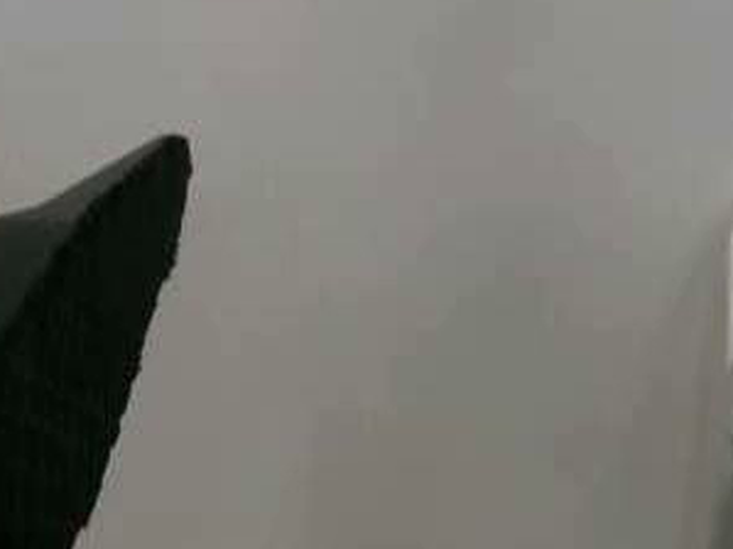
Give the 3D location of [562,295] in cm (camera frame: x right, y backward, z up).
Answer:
(12.3, -48.3, -0.9)

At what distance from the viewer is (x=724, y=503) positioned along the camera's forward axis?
44.8 centimetres

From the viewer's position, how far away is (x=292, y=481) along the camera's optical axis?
53.0 centimetres

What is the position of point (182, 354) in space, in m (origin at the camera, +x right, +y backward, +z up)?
(-0.111, -0.514, -0.036)

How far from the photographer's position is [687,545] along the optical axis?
516mm

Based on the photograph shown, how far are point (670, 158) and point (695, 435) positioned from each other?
13.7 cm

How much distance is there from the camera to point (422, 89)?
1.506 feet

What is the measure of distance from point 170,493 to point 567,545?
10.18 inches

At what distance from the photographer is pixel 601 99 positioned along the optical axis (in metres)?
0.451

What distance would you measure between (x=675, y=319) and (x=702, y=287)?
0.072ft

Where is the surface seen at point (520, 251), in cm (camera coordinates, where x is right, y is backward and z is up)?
(9.6, -47.8, 1.1)

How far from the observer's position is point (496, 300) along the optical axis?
1.598ft

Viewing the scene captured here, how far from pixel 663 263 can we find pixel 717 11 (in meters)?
0.117

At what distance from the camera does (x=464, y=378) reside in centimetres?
50.2

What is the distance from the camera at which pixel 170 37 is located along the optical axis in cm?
46.5

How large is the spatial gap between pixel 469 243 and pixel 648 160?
113mm

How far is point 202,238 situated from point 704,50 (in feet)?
1.014

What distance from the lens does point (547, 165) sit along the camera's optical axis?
464mm
